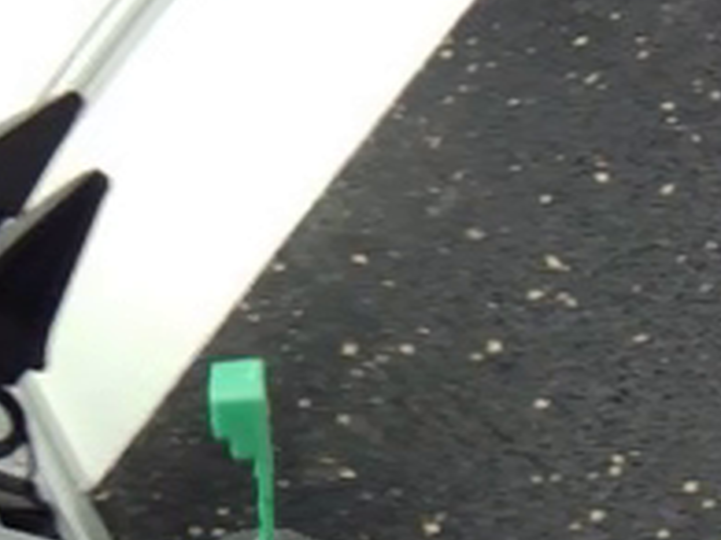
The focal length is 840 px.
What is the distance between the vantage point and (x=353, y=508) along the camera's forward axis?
16.02 inches

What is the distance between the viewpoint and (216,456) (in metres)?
0.47

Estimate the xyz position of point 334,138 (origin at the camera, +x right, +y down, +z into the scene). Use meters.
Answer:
(-0.016, -0.085, 0.543)

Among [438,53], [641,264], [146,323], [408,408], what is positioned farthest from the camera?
[146,323]

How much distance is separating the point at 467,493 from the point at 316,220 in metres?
0.20

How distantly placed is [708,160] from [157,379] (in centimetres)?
36.5

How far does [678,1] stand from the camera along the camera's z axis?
0.42m

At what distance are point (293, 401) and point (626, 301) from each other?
0.619 ft

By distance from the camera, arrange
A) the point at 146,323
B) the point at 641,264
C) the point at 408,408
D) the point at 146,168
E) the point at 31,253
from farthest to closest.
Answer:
the point at 146,168 > the point at 146,323 > the point at 408,408 > the point at 641,264 > the point at 31,253

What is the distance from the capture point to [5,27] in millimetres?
713

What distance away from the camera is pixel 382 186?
0.49m

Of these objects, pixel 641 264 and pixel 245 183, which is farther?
pixel 245 183

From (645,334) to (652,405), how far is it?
0.109 ft

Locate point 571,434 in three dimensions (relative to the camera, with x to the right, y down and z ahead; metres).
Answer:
(0.094, 0.072, 0.361)

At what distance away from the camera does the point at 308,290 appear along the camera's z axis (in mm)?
485

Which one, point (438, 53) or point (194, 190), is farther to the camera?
point (194, 190)

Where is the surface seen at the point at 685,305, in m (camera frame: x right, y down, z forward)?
(0.145, 0.014, 0.356)

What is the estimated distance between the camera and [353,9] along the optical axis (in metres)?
0.59

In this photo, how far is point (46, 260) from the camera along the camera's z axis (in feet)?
1.01

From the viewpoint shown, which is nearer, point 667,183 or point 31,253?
point 31,253

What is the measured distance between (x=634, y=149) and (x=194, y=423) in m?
0.29

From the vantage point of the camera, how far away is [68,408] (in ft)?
1.93

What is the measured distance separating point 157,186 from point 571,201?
347mm
